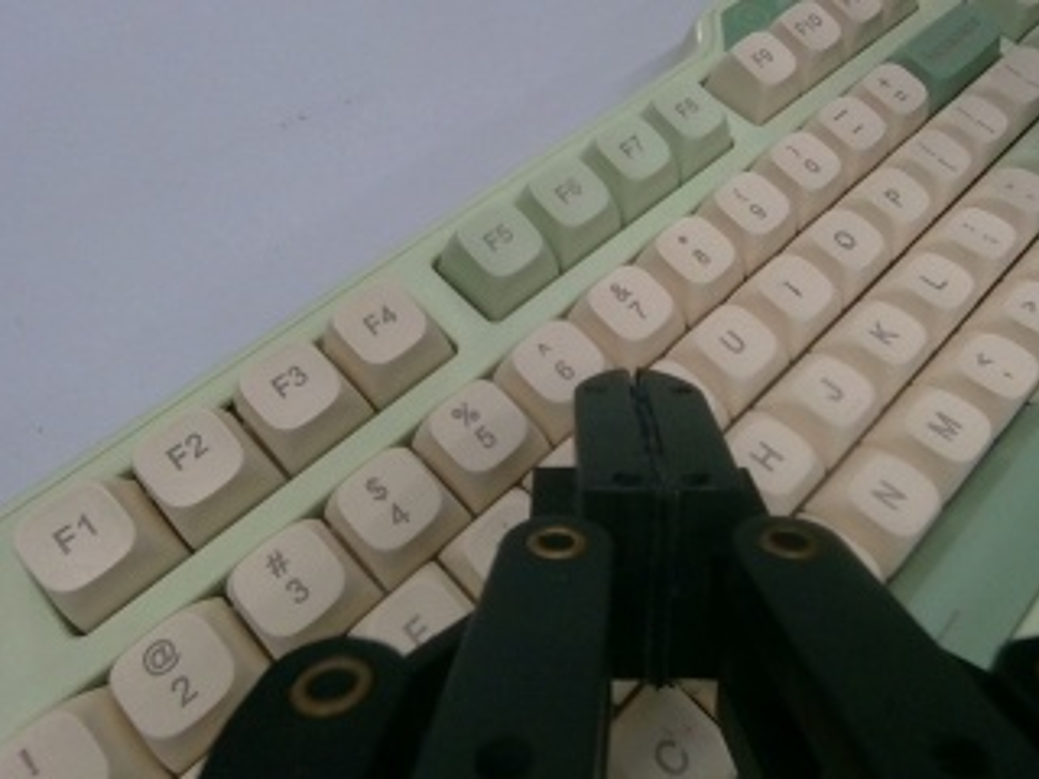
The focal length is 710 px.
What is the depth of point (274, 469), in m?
0.12
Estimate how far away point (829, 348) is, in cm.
13.7
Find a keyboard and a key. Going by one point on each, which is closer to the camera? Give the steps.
Keyboard: pixel (884, 228), depth: about 15.3 cm
Key: pixel (95, 543), depth: about 10.6 cm
Comparison: 10.6 < 15.3
Closer to the camera: key
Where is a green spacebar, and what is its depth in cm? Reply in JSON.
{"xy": [972, 576], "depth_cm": 11.4}
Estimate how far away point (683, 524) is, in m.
0.08
